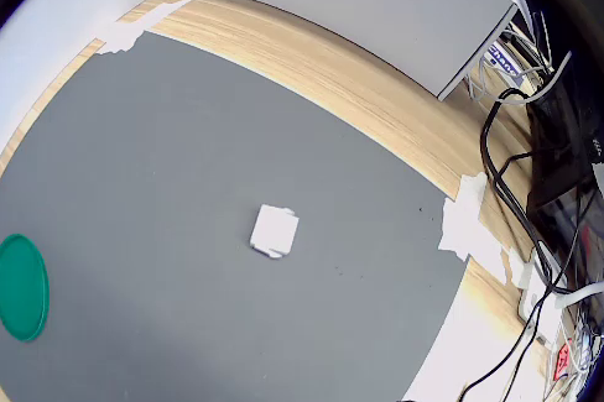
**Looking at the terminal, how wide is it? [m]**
0.025

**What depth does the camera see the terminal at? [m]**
0.214

